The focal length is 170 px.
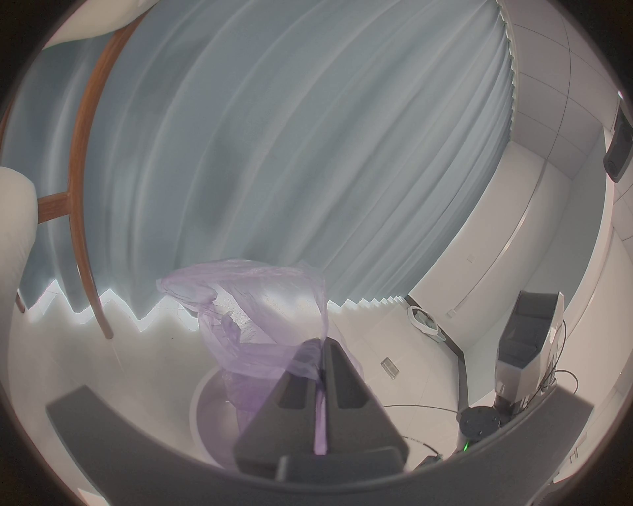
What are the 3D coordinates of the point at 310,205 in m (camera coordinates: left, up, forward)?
(0.018, 0.135, 0.474)

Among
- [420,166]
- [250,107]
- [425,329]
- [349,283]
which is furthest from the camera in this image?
[425,329]

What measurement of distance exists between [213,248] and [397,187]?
25.76 inches

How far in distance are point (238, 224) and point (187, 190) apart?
15.4 cm

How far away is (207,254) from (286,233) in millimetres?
227

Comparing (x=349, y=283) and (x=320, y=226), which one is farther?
(x=349, y=283)

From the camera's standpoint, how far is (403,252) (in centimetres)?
104.9

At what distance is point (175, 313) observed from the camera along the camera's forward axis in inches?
17.50

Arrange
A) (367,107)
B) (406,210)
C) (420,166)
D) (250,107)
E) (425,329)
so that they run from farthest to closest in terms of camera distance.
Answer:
(425,329)
(406,210)
(420,166)
(367,107)
(250,107)

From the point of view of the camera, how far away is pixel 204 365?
1.257ft

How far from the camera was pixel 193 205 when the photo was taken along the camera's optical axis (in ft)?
1.102

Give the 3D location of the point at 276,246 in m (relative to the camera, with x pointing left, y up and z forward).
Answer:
(0.122, 0.020, 0.513)

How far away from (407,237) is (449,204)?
47.9 cm

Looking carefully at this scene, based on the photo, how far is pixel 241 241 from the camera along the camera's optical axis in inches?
18.84

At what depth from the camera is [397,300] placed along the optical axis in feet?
6.201

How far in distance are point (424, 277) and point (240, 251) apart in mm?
2173

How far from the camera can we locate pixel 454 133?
54.9 cm

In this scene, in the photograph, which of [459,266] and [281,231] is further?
[459,266]

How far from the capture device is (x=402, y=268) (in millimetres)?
1253

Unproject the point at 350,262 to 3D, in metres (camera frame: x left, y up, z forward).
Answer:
(-0.164, -0.044, 0.797)

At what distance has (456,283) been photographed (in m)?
1.673

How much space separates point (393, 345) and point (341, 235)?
94.7 centimetres

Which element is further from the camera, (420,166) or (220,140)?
(420,166)
